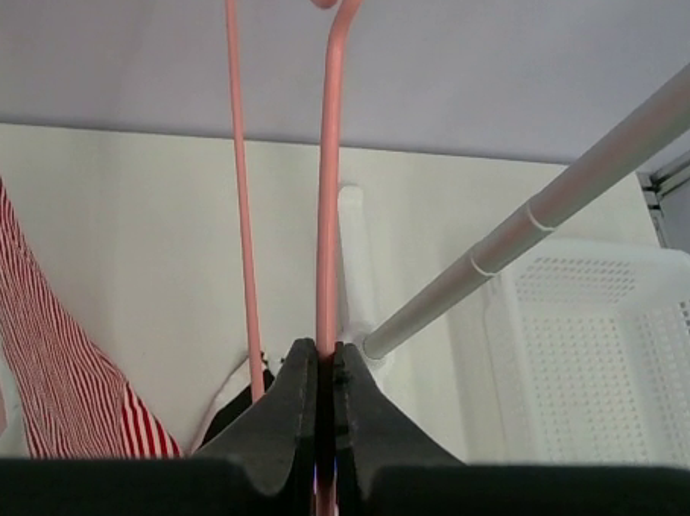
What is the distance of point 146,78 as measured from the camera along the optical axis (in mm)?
549

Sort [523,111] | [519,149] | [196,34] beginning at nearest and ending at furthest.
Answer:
[196,34] < [523,111] < [519,149]

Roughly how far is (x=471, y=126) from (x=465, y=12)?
0.189 metres

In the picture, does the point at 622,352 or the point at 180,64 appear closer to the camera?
the point at 180,64

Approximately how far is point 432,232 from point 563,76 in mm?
215

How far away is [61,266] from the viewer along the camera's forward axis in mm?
536

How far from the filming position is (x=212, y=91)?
579 millimetres

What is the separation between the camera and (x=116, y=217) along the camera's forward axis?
1.874 feet

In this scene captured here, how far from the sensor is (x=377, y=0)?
498mm

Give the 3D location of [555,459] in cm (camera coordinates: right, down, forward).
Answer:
(22.1, 21.2, 61.6)

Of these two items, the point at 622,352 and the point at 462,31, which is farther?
the point at 622,352

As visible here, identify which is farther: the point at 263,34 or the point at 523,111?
the point at 523,111

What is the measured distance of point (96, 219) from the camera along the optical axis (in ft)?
1.852

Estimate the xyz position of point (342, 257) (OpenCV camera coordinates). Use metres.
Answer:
(-0.003, 0.000, 0.615)

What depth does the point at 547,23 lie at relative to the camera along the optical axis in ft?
1.802

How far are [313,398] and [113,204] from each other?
527 mm

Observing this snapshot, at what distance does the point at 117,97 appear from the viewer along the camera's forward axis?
1.866 feet

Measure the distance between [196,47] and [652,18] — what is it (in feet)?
1.389

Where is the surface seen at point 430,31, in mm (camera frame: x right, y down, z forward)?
(77, -204, 539)

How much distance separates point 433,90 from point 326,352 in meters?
0.536

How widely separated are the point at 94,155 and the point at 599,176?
493 millimetres

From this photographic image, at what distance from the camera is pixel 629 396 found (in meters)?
0.677

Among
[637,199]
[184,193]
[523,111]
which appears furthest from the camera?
[637,199]
